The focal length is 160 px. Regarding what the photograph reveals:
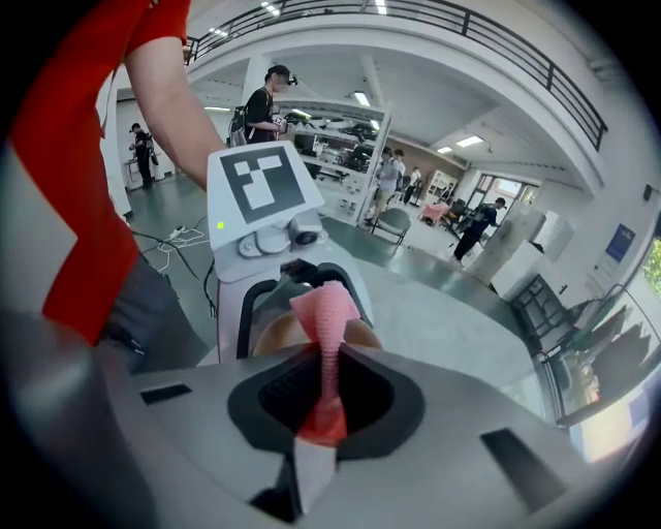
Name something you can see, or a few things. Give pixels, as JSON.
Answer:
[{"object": "pink cloth", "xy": [327, 311]}]

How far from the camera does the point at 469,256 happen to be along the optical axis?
3.618 meters

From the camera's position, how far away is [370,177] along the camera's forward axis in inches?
78.66

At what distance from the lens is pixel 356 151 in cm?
199.0

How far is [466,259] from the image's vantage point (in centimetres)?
344.1

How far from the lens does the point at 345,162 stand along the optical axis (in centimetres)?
205.5
